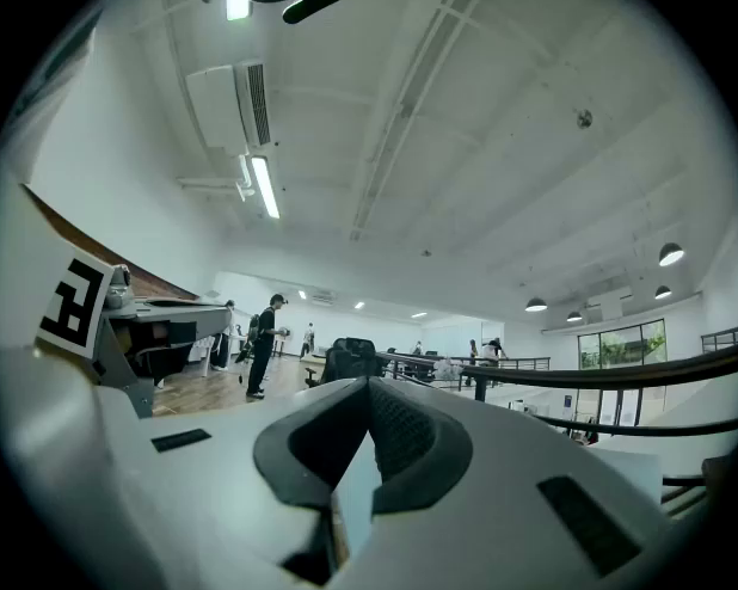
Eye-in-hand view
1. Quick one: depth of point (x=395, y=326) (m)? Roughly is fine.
4.84 meters from the camera.
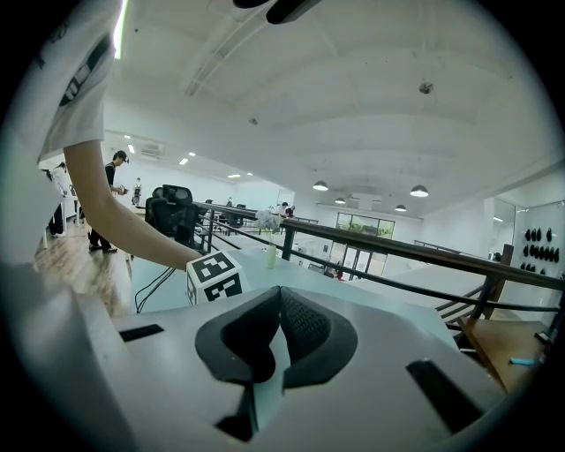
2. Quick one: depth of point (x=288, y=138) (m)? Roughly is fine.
3.45 meters from the camera.
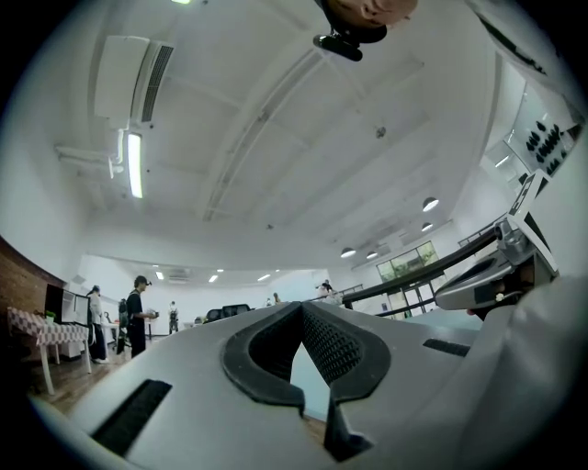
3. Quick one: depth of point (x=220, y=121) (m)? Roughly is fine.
1.54 meters from the camera.
